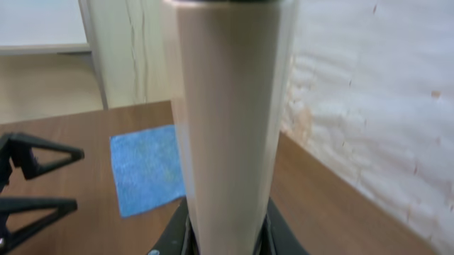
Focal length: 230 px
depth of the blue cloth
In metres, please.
Approximately 0.542 metres.
